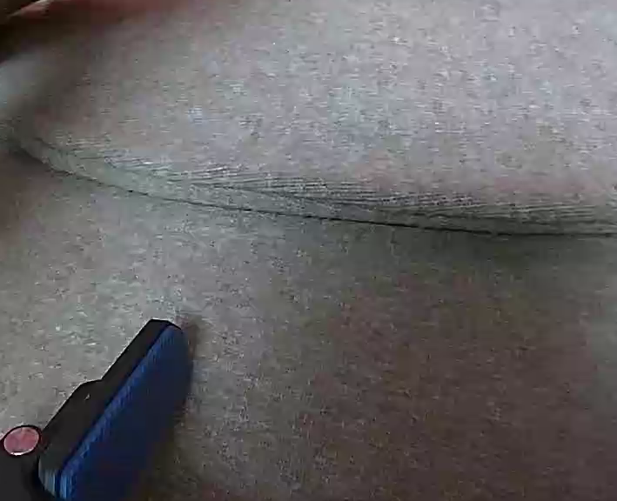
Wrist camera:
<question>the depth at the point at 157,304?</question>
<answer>It's roughly 5.3in from the lens.</answer>
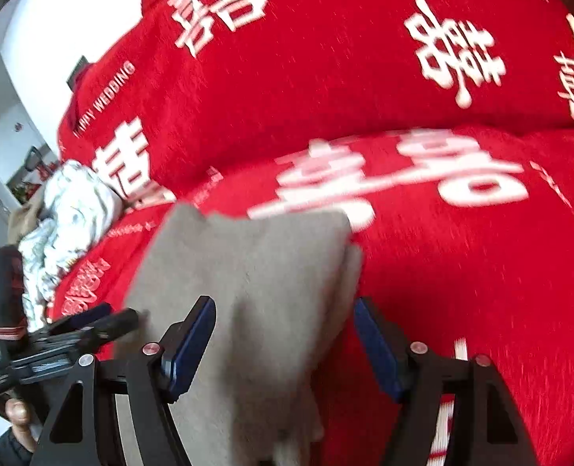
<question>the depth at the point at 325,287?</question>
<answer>It's roughly 6.1in from the lens.</answer>
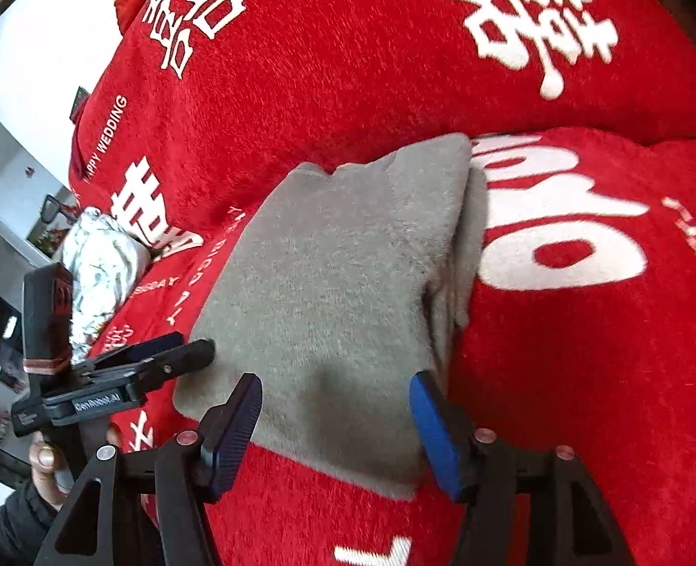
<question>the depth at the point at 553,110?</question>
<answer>It's roughly 8.8in from the lens.</answer>
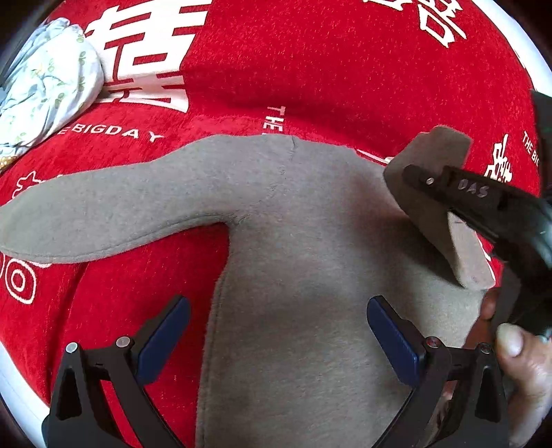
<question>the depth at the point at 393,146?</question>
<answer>It's roughly 13.3in from the lens.</answer>
